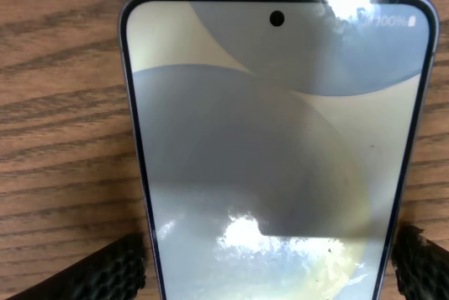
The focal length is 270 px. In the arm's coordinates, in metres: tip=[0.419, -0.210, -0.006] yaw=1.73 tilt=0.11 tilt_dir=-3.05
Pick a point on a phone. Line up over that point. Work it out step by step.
Phone: pixel (277, 152)
Where the gripper would land: (258, 249)
Gap right in the image ≈ 0.005 m
Gap up in the image ≈ 0.040 m
Image right, in the arm's axes = (cos(yaw), sin(yaw)) = (cos(1.73), sin(1.73)) = (-0.159, 0.987)
Image up, in the arm's axes = (-sin(yaw), cos(yaw)) = (-0.987, -0.159)
Move = gap right · image right + gap up · image up = 0.005 · (-0.159, 0.987) + 0.040 · (-0.987, -0.159) = (-0.040, -0.001) m
New position = tip + move = (0.419, -0.210) + (-0.040, -0.001) = (0.379, -0.211) m
Length of the move = √((-0.040)² + (-0.001)²) = 0.040 m
Lined up already (within 0.02 m)? 0.040 ≥ 0.02, so no
